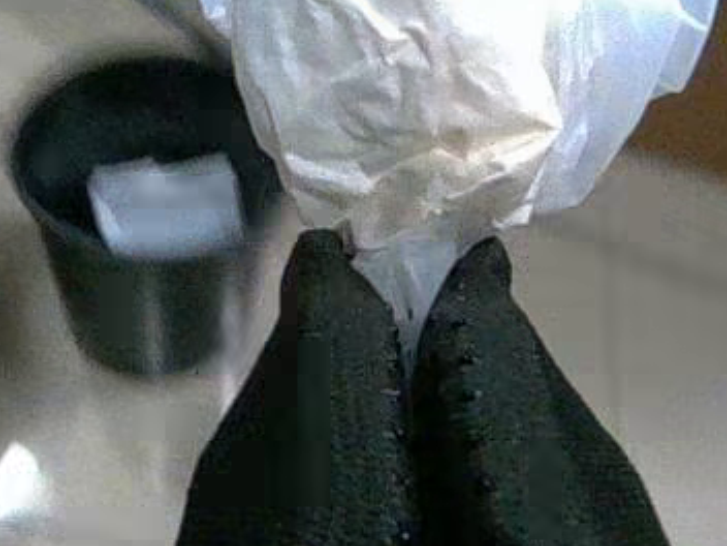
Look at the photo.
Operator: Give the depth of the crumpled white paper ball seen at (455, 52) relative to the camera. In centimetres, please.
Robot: 7.9 cm
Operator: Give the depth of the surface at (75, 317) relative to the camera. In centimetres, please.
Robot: 76.2 cm
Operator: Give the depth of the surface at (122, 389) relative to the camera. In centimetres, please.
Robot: 81.7 cm
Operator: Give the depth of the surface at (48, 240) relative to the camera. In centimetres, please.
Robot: 66.8 cm
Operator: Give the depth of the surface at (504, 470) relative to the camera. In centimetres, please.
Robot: 6.2 cm
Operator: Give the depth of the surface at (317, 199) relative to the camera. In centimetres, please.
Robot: 8.8 cm
